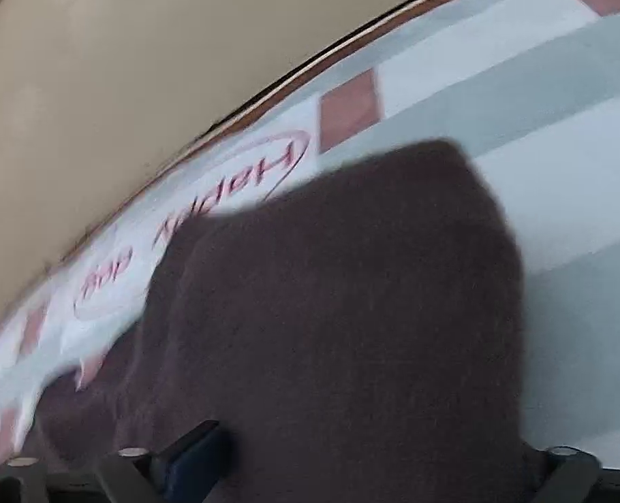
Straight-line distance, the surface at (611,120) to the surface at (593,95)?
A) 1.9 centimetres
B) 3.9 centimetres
A
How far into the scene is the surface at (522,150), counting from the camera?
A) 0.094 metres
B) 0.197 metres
B
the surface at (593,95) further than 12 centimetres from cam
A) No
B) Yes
B
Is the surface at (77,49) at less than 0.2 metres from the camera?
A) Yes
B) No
B
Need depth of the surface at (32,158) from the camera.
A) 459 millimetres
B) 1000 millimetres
A
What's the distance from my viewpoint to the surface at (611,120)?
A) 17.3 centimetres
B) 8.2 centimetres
A
